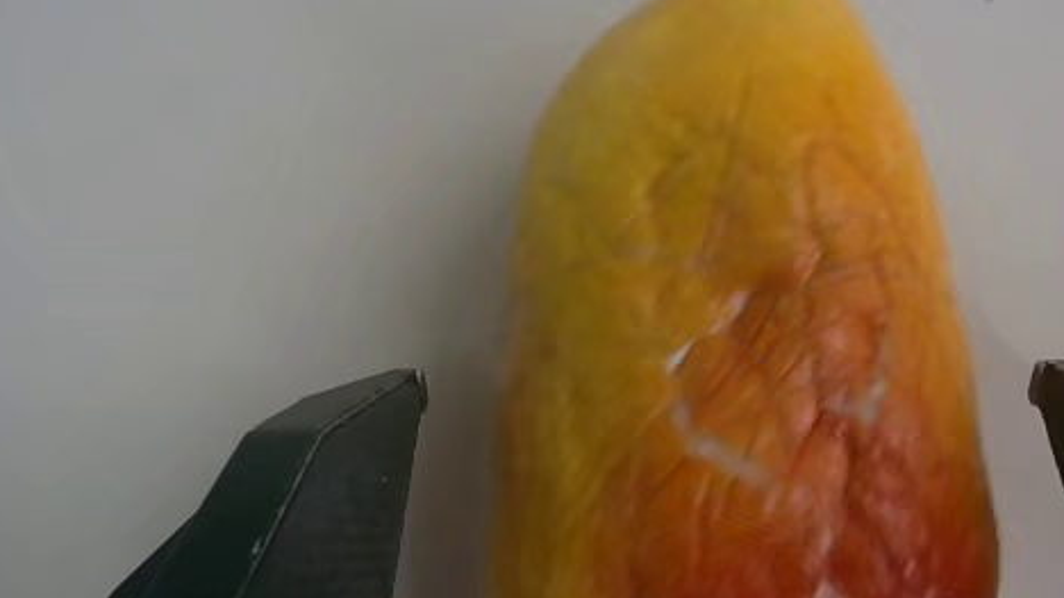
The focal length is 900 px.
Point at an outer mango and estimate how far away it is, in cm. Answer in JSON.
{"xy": [746, 444], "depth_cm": 7.5}
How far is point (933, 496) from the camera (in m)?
0.08
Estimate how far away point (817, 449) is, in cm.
7.6
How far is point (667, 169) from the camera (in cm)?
8.8
